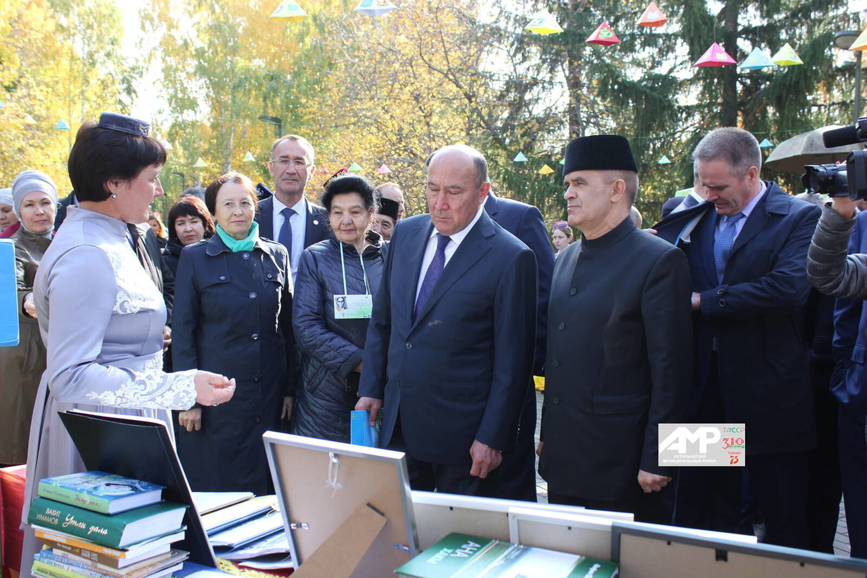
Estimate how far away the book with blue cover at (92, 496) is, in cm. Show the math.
Opposite edges: (41, 479), (155, 503)
Actual size ≈ 27.7 cm
Size in pixels = √((155 - 41)² + (503 - 479)²) = 116 px
Focal length ≈ 720 px
Depth = focal length · actual size / size in pixels = 720 · 27.7 / 116 = 171.9 cm
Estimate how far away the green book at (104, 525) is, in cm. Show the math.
Opposite edges: (27, 519), (182, 525)
Actual size ≈ 35.9 cm
Size in pixels = √((182 - 27)² + (525 - 519)²) = 155 px
Depth = focal length · actual size / size in pixels = 720 · 35.9 / 155 = 166.8 cm
